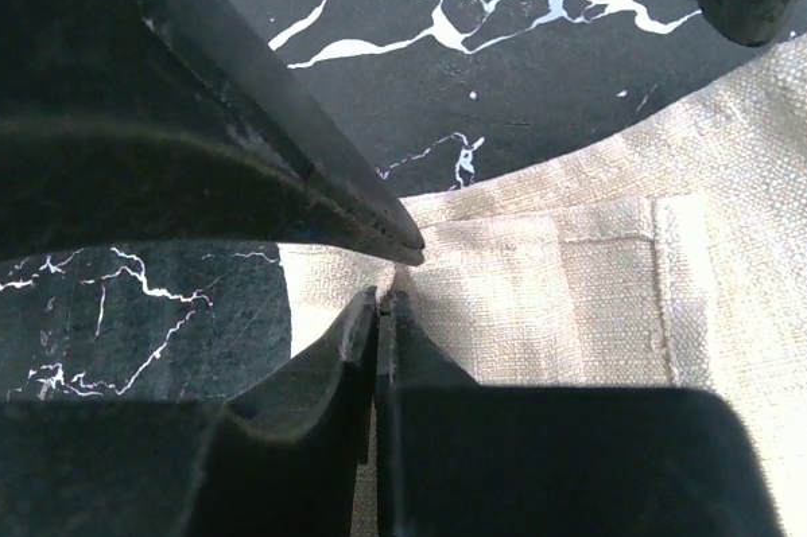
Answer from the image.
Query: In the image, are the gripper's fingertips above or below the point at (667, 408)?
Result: above
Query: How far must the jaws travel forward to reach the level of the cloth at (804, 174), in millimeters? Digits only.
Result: 8
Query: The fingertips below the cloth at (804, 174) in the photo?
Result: yes
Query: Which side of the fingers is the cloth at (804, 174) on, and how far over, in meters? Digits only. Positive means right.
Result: +0.094
